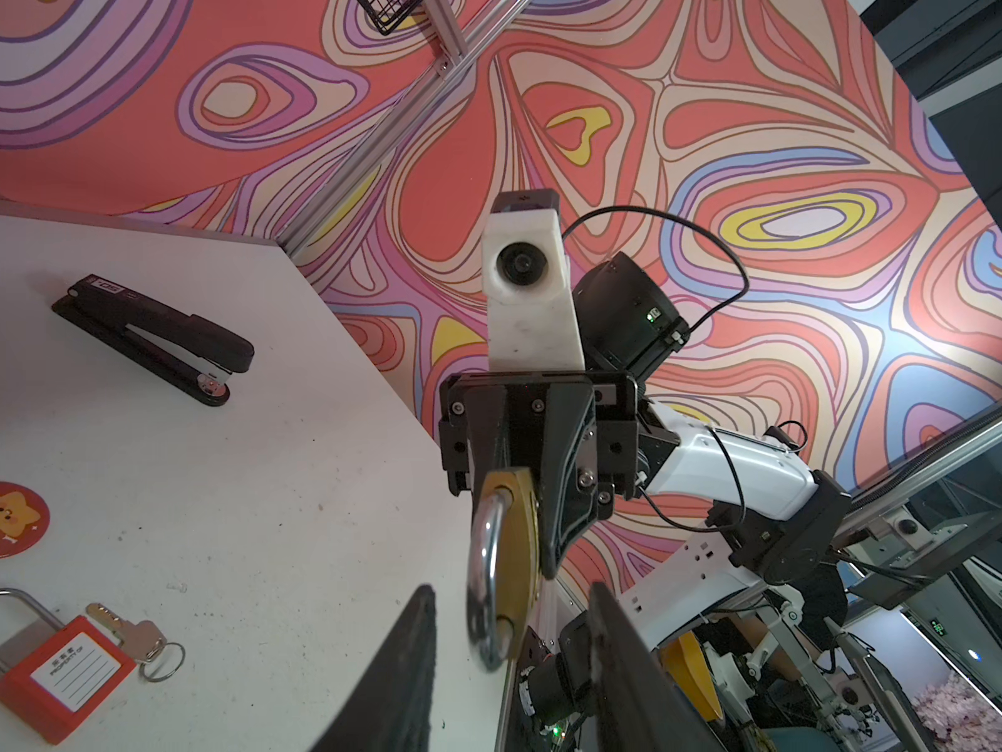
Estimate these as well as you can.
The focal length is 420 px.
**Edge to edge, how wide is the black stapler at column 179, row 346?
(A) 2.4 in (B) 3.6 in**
A

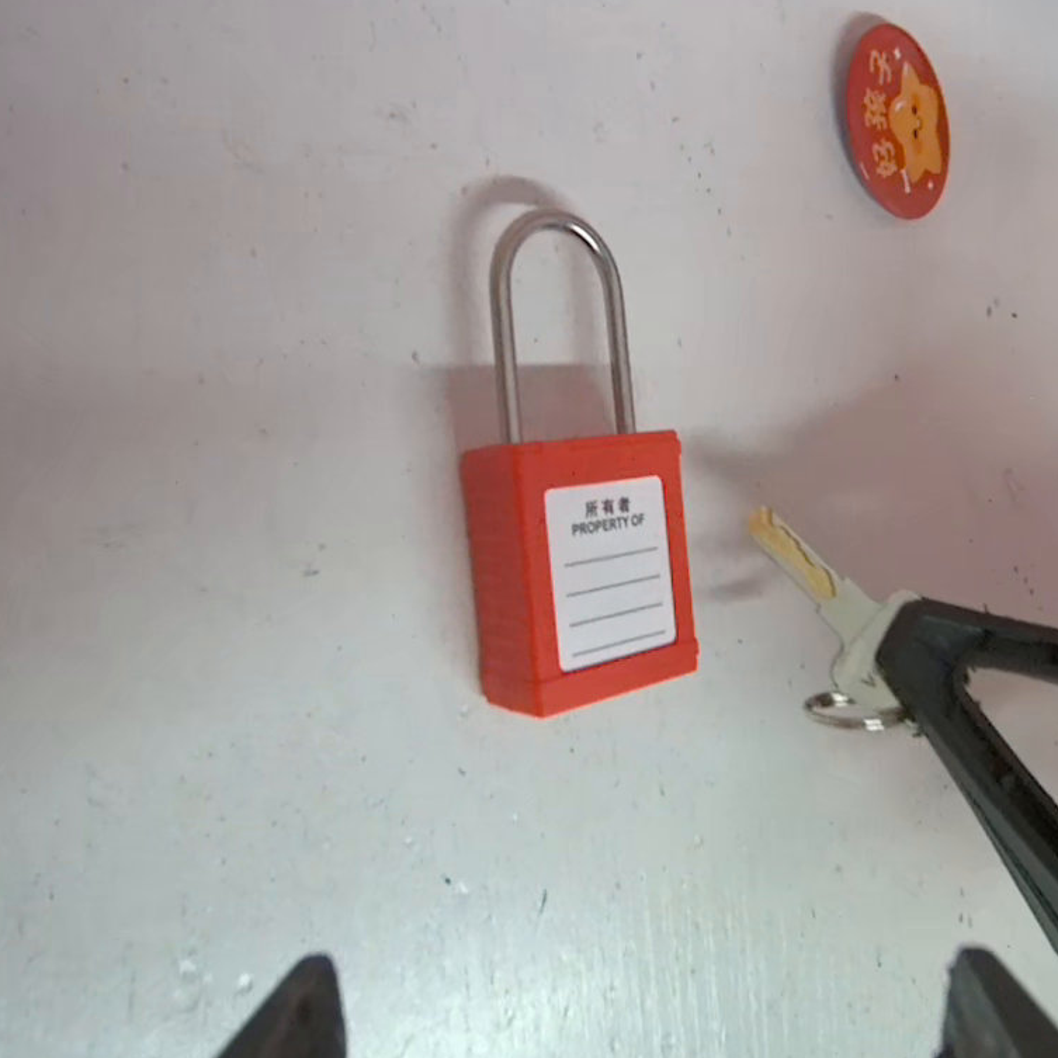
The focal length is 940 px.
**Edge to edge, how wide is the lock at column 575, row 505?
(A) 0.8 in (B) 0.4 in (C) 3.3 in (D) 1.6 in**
D

